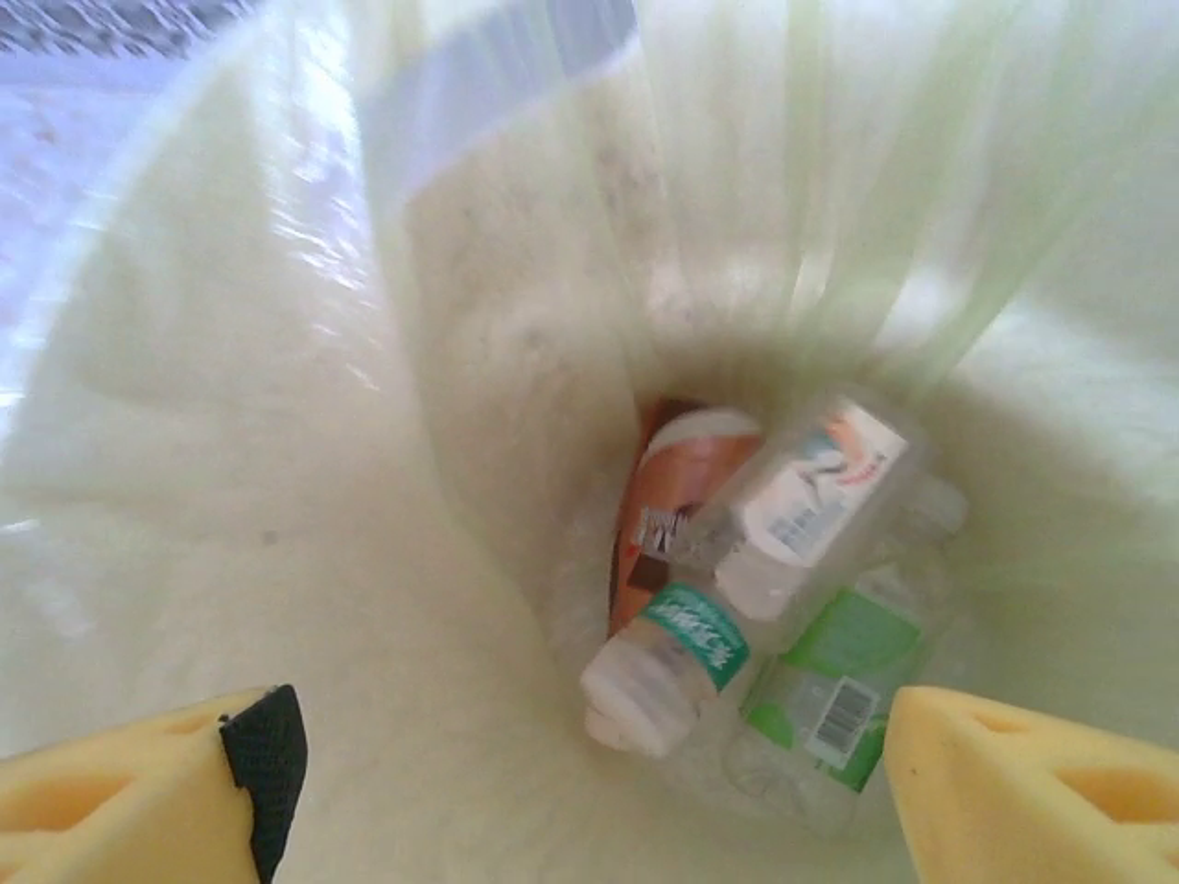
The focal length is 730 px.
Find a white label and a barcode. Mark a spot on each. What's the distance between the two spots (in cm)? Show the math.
White label: pixel (840, 461), depth ≈ 28.6 cm
Barcode: pixel (850, 709), depth ≈ 29.3 cm
Difference across the image ≈ 10.1 cm
Depth difference = 29.3 - 28.6 = 0.7 cm
Total distance = sqrt(difference across the image^2 + depth difference^2) = sqrt(10.1^2 + 0.7^2) = 10.1 cm
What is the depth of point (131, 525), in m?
0.125
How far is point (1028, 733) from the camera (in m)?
0.076
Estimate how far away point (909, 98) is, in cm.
20.2
